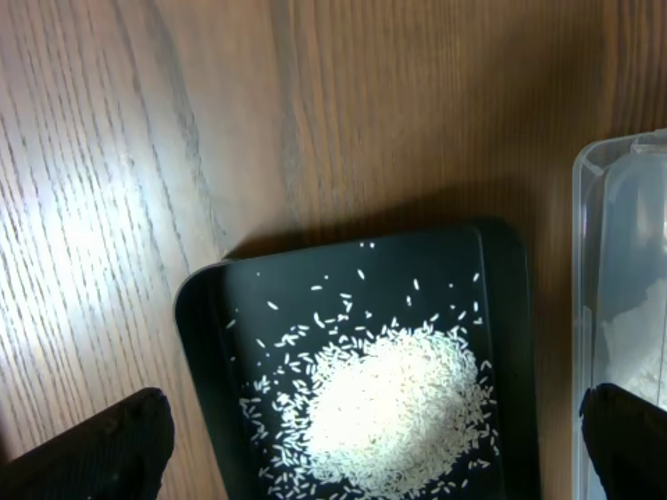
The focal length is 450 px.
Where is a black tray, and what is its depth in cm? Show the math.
Location: (204, 346)
Edge pixels: (192, 377), (532, 358)
Apparent size = sqrt((532 - 192)^2 + (377 - 358)^2) = 341 px
Physical size: about 20.4 cm
Distance = focal length * physical size / apparent size = 450 * 20.4 / 341 = 26.9 cm
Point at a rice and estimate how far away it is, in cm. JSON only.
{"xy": [392, 396], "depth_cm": 29.8}
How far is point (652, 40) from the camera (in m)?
0.273
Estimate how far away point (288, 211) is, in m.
0.261
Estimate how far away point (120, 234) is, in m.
0.249
